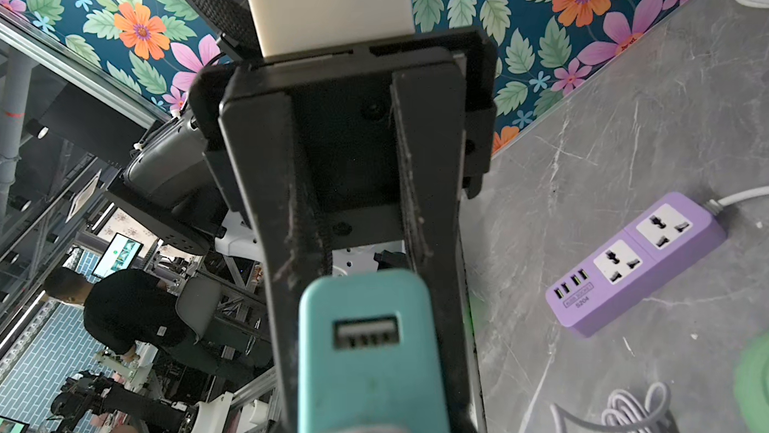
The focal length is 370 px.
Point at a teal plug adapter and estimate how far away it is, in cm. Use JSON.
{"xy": [344, 325], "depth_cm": 7.3}
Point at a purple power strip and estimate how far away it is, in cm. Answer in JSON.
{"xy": [677, 233], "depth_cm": 33.6}
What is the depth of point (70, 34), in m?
0.651
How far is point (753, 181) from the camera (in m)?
0.333
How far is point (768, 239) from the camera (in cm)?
30.5
